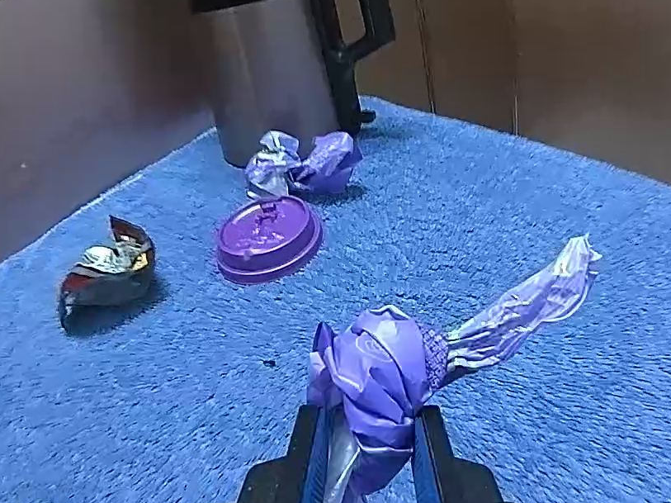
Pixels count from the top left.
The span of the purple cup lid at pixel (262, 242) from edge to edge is 79 mm.
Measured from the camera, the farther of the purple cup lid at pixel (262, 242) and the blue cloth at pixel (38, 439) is the purple cup lid.
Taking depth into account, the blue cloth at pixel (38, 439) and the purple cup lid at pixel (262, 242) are 210 mm apart.
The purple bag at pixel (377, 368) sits 111 mm from the camera.
